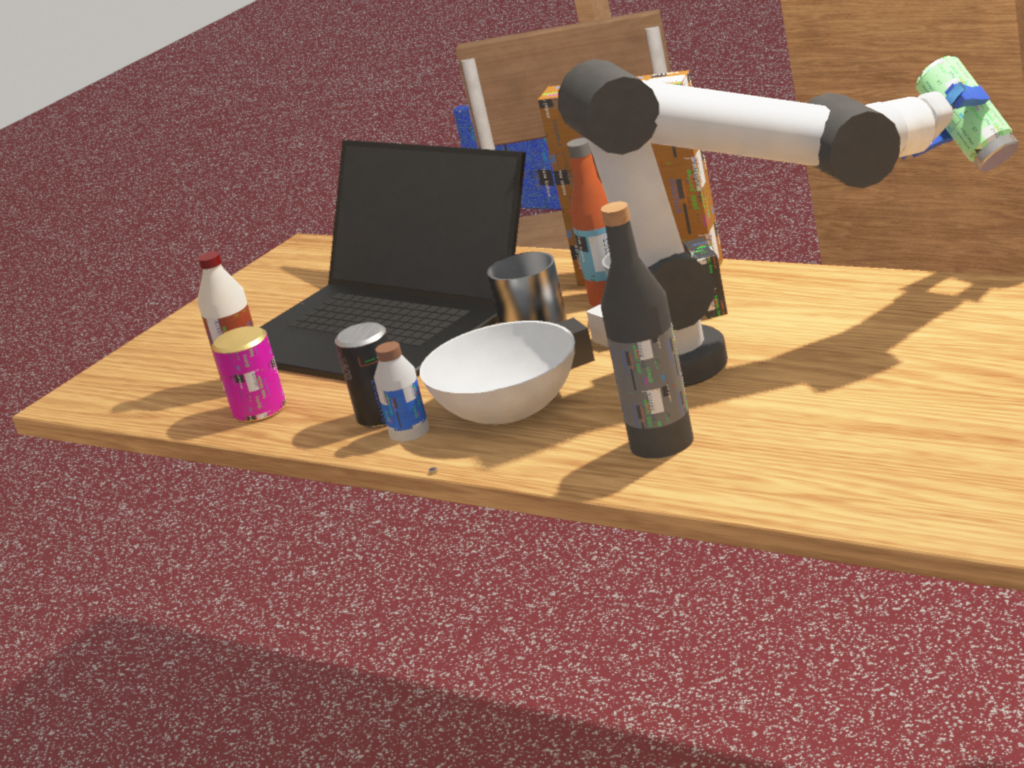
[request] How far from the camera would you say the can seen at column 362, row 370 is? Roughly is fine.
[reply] 2.5m
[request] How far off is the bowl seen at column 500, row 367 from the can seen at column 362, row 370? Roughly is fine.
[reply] 0.2m
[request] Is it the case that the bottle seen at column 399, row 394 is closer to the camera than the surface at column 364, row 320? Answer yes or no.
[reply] yes
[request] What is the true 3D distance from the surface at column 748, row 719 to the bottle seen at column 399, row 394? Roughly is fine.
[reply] 1.1m
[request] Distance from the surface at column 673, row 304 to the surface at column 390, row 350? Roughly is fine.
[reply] 0.4m
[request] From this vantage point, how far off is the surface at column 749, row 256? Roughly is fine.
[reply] 5.0m
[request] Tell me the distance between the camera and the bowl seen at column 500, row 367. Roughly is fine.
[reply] 2.6m
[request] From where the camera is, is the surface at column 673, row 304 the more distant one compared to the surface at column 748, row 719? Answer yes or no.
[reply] no
